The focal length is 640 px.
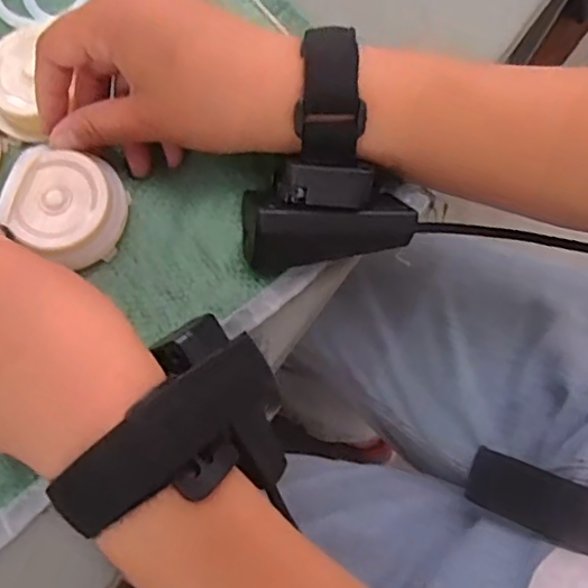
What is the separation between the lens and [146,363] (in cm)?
21.2

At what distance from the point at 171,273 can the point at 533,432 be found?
24.9 centimetres

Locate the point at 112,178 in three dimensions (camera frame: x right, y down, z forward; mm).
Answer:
(-85, -54, 296)

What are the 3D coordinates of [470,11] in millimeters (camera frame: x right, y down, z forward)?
(91, -148, 349)

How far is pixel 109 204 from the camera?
29.0 cm

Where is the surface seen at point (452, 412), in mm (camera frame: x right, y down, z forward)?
(103, 78, 428)

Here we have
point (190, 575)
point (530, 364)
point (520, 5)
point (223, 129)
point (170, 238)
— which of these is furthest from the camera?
point (530, 364)

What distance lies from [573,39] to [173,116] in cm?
79.8

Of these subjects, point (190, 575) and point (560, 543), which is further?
point (560, 543)

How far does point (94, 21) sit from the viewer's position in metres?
0.25

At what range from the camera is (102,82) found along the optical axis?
0.949 feet

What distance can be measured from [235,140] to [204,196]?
0.04 metres

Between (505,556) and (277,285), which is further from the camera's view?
(505,556)

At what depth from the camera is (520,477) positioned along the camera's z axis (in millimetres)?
337

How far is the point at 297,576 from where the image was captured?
21.0cm

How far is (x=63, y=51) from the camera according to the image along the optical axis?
26.1 centimetres

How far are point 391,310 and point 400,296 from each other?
0.45 inches

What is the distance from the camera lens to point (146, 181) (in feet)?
1.01

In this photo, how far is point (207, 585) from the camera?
199 mm

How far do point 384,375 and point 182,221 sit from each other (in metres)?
0.22

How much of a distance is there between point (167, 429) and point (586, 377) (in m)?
0.28

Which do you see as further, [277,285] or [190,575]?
[277,285]

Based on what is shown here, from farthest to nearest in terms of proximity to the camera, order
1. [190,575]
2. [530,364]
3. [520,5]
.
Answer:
[530,364] → [520,5] → [190,575]
